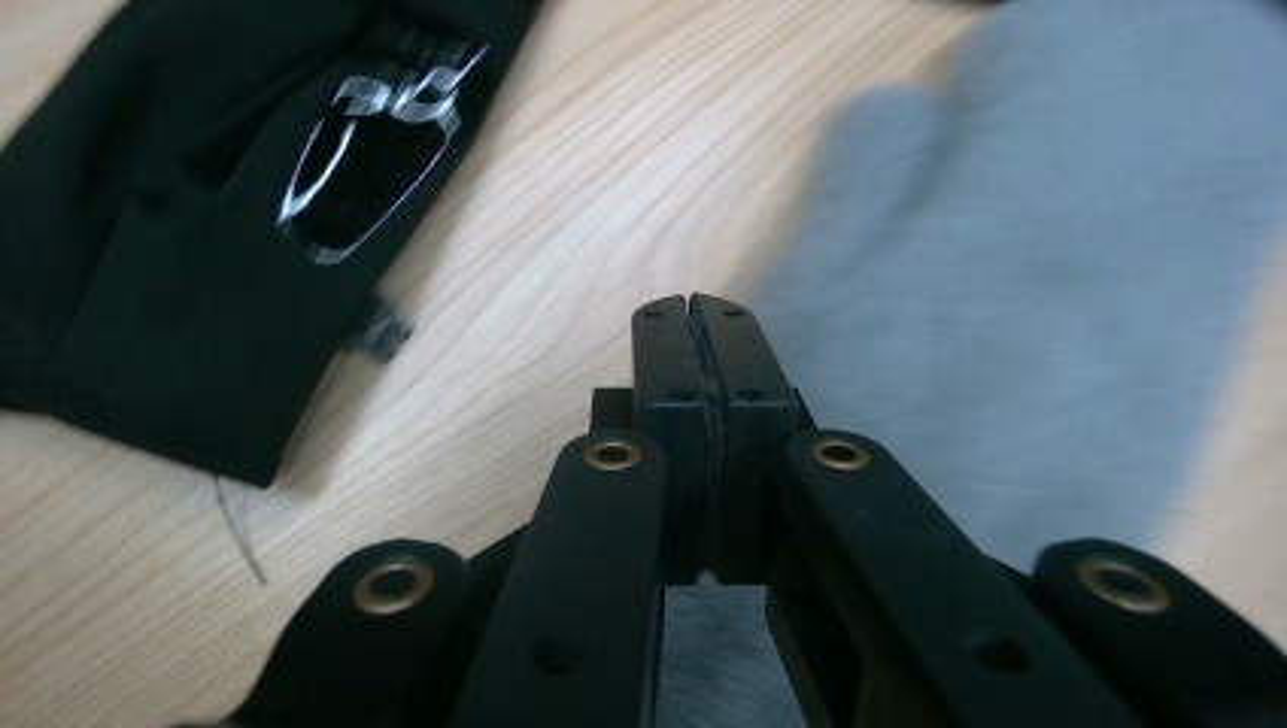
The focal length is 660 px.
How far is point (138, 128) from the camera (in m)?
0.142
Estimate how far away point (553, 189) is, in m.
0.161
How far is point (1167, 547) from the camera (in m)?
0.141
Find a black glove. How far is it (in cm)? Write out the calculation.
Pixel: (235, 156)
Endpoints: (62, 81), (381, 270)
Size in the image = √((381 − 62)² + (270 − 81)²) = 371 px
Real size ≈ 8.4 cm
Depth = focal length × real size ÷ size in the image = 660 × 8.4 ÷ 371 = 14.9 cm
